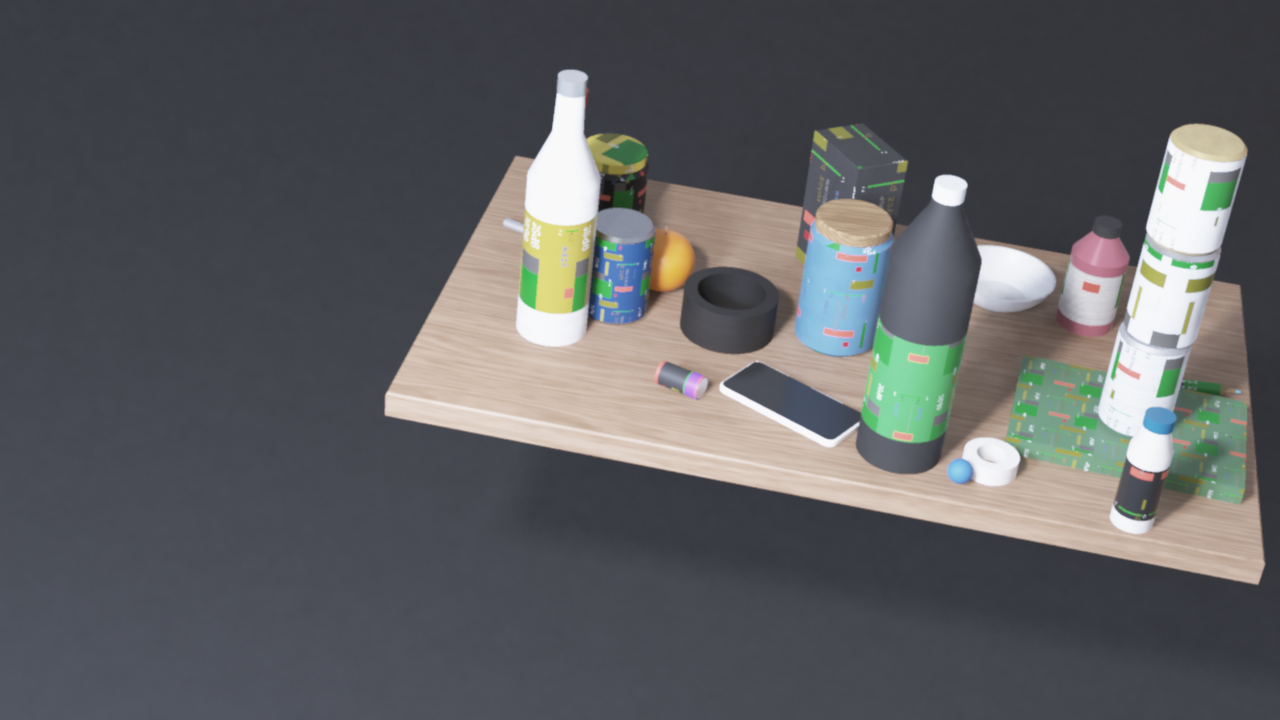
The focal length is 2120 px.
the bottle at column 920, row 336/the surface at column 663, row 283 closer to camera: The bottle at column 920, row 336
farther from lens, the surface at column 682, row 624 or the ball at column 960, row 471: The surface at column 682, row 624
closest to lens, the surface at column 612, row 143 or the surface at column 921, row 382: The surface at column 921, row 382
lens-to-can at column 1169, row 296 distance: 2.10 m
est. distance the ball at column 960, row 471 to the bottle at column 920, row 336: 0.16 m
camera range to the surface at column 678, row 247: 2.35 m
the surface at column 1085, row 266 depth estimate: 2.35 m
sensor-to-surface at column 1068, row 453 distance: 2.17 m
